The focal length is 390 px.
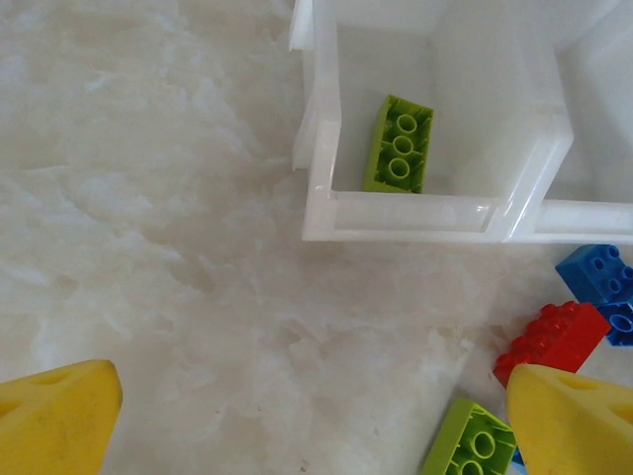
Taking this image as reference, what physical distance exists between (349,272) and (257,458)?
0.368ft

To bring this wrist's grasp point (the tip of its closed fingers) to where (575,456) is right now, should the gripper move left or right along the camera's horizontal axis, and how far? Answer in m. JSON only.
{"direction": "right", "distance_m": 0.048}

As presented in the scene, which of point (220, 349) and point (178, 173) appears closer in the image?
point (220, 349)

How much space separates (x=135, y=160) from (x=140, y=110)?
3.4 centimetres

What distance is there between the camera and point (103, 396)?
88 millimetres

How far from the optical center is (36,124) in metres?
0.221

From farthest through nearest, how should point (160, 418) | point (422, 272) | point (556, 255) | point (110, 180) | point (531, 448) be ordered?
point (556, 255) → point (422, 272) → point (110, 180) → point (160, 418) → point (531, 448)

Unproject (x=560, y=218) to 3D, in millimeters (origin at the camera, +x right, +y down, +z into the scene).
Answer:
(148, -13, 228)

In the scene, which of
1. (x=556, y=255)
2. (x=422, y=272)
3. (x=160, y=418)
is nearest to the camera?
(x=160, y=418)

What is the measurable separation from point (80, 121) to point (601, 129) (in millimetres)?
357

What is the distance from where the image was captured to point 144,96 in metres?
0.239

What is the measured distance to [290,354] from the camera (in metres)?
0.216

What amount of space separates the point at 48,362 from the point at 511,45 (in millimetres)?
293

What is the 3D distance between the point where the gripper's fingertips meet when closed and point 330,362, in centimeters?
13.0

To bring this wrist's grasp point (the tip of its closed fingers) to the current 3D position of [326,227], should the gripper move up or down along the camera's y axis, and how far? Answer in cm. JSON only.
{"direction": "up", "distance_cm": 4.1}

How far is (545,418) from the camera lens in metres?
0.080

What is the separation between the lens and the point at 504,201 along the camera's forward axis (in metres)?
0.214

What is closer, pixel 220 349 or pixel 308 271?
pixel 220 349

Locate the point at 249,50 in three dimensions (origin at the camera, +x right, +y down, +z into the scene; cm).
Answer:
(-4.1, -12.9, 26.3)

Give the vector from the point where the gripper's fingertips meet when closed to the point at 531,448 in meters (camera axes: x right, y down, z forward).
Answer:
(0.048, 0.012, -0.009)

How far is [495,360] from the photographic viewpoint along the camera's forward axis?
0.239 meters

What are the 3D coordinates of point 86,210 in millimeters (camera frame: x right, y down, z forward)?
(-124, -17, 214)

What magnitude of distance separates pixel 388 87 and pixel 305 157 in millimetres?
92

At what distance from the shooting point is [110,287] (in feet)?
0.676

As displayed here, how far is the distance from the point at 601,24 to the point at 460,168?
0.165 m

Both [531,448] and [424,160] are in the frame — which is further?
[424,160]

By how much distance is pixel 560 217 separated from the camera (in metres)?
0.227
